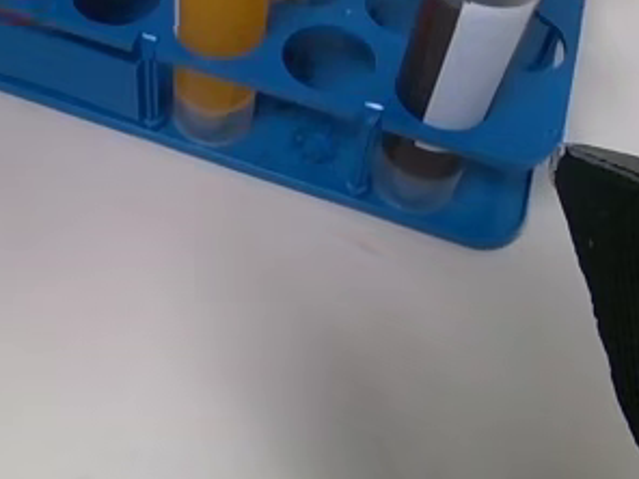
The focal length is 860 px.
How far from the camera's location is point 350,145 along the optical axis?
0.915ft

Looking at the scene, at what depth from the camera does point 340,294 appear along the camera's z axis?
0.257 metres

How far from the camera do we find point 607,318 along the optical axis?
0.315ft

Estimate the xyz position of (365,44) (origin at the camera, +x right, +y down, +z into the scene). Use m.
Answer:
(0.014, -0.059, 0.257)

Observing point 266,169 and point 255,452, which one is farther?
point 266,169

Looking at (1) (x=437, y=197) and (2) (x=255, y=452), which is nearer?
(2) (x=255, y=452)

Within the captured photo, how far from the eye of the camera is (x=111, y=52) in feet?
0.824

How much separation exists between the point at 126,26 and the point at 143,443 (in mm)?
119

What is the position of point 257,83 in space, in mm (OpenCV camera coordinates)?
(-17, -44, 241)

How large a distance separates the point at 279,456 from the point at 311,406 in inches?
0.63

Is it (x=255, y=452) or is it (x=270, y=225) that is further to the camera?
(x=270, y=225)

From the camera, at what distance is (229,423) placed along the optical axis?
23.1 cm

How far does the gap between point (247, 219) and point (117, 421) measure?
7.4cm

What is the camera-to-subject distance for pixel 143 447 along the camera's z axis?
0.224 metres

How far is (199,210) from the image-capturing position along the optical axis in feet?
0.876

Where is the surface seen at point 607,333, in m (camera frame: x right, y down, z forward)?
(0.029, 0.009, 0.096)

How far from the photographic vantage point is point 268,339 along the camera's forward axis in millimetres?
246

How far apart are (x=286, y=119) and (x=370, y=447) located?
0.110 m

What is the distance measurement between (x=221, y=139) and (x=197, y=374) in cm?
7.9

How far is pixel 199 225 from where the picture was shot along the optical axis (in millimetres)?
264

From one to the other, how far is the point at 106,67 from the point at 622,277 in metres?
0.197
